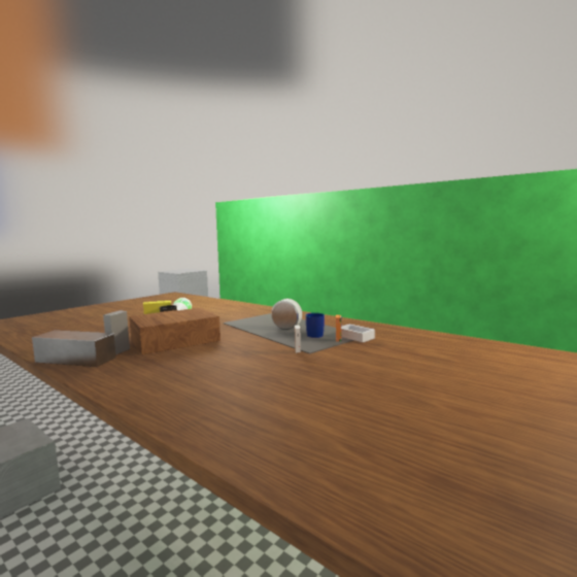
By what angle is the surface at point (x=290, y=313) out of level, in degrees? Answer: 89 deg
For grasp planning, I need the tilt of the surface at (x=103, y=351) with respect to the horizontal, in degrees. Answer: 90 deg
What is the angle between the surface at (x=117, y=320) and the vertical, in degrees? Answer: 0 deg
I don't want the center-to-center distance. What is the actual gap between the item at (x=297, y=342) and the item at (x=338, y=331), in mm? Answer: 108 millimeters
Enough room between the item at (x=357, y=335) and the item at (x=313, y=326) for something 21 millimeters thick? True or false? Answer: true
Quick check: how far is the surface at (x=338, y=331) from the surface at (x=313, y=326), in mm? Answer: 69 millimeters
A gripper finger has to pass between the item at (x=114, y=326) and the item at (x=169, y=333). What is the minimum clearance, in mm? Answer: 16 millimeters
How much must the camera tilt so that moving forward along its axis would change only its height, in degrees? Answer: 81 deg
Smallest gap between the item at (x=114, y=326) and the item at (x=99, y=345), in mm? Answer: 12 millimeters
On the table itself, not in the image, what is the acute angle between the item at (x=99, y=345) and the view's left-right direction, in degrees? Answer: 13 deg
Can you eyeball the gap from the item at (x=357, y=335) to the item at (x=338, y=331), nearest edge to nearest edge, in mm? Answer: 15 millimeters
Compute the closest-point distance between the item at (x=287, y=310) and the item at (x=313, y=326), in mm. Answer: 38 millimeters
